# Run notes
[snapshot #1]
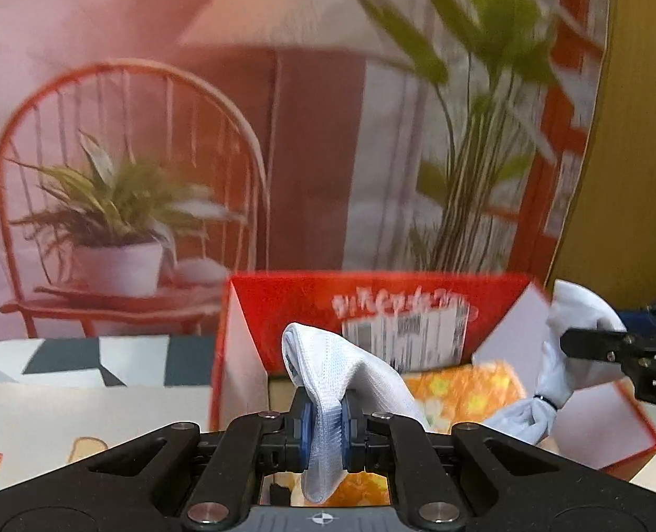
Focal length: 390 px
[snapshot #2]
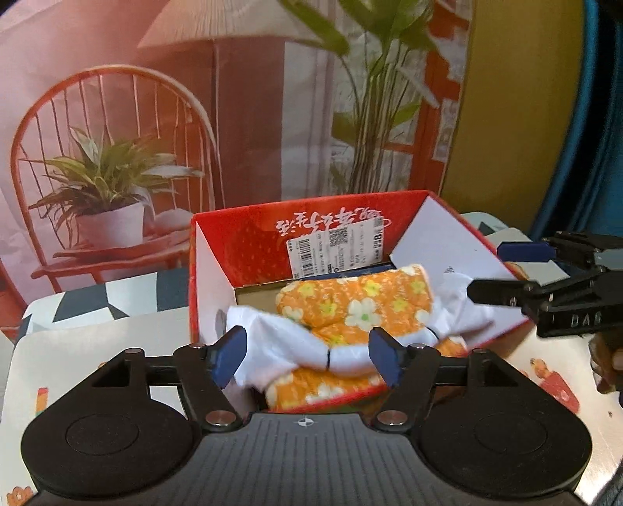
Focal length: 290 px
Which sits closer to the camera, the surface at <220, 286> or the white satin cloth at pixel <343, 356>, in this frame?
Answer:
the white satin cloth at pixel <343, 356>
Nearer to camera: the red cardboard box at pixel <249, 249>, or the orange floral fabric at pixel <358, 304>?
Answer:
the orange floral fabric
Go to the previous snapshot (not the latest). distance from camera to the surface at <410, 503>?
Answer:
5.8 cm
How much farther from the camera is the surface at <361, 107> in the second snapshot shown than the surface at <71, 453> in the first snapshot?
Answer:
20.2 cm
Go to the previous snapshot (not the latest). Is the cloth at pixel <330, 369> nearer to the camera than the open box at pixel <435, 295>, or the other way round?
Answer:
the cloth
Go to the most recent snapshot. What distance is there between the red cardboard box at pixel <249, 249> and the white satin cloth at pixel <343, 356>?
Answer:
17.7 cm
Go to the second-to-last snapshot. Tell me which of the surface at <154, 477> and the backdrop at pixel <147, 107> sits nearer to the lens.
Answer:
the surface at <154, 477>
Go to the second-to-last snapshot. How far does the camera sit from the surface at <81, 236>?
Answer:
47.5 cm
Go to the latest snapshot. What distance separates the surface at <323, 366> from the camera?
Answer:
21.7 cm
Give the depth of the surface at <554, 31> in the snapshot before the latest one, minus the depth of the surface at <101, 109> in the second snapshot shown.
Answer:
10.5 cm
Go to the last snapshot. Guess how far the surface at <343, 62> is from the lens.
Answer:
41.6 cm
